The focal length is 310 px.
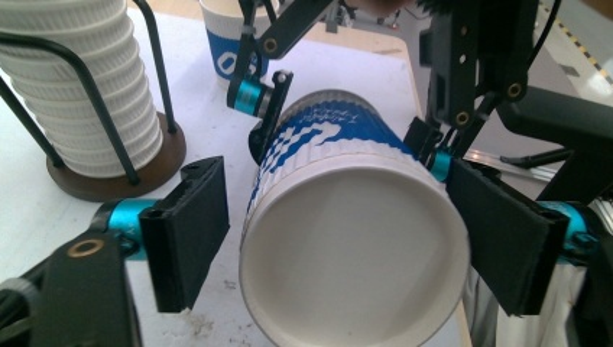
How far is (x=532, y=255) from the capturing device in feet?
0.217

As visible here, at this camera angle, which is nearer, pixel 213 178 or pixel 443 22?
pixel 213 178

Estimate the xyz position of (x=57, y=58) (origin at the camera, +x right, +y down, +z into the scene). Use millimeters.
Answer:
(-140, -64, 174)

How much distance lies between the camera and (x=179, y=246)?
74mm

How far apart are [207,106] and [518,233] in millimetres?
326

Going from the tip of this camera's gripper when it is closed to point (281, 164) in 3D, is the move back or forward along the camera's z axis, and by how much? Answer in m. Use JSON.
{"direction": "back", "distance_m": 0.033}

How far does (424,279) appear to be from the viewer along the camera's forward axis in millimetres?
79

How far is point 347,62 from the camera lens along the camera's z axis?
17.72 inches

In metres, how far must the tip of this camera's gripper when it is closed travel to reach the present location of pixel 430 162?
0.054

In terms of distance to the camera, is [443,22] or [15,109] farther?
[15,109]

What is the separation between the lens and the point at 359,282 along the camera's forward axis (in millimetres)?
79

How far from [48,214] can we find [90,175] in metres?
0.040

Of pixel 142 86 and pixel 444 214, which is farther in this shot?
pixel 142 86

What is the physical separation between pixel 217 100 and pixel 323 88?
131mm

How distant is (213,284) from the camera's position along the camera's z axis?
8.51 inches

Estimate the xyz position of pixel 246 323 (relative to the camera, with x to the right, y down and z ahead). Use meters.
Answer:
(-0.038, 0.098, 0.202)

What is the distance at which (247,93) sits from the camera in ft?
0.441

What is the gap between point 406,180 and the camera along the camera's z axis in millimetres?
69

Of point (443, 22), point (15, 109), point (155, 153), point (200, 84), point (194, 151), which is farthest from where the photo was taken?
point (200, 84)

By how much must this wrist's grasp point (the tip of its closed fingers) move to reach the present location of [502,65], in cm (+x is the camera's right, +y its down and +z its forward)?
(6.9, -5.0, 1.3)

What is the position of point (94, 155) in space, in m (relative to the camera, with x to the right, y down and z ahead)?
(-0.156, -0.012, 0.230)

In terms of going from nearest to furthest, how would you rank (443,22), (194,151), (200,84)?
(443,22)
(194,151)
(200,84)

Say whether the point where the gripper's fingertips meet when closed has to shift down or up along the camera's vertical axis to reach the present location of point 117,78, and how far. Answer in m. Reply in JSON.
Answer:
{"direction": "up", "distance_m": 0.068}

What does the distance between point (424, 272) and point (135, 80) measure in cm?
22.4

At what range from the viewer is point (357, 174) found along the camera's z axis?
6.9 cm

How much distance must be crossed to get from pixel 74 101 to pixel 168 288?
0.181 metres

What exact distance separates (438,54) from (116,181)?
0.244 metres
